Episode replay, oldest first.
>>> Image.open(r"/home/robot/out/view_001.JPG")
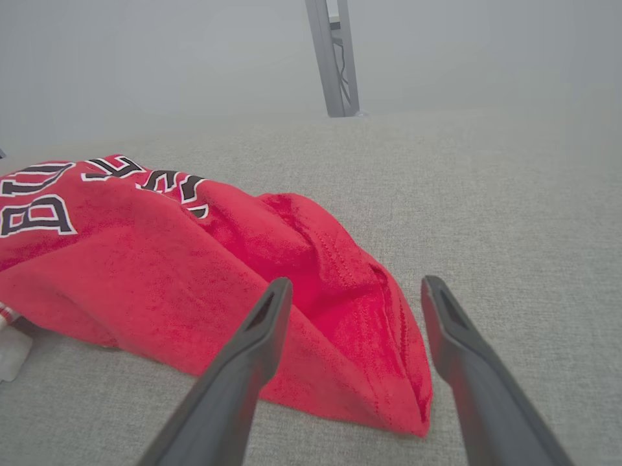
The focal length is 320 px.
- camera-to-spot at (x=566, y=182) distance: 220 mm
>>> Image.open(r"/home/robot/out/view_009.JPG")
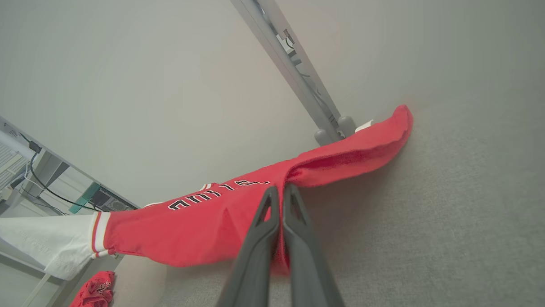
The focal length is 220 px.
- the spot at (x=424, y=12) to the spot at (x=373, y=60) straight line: 119 mm
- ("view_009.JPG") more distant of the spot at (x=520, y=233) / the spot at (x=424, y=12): the spot at (x=424, y=12)
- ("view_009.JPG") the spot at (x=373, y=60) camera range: 507 mm
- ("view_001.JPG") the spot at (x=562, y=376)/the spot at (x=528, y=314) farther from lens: the spot at (x=528, y=314)
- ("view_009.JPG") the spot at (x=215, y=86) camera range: 620 mm
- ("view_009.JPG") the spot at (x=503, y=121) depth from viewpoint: 209 mm
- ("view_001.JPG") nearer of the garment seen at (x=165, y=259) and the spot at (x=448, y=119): the garment seen at (x=165, y=259)
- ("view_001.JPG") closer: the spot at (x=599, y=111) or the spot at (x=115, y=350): the spot at (x=115, y=350)
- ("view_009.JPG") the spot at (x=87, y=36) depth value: 583 mm
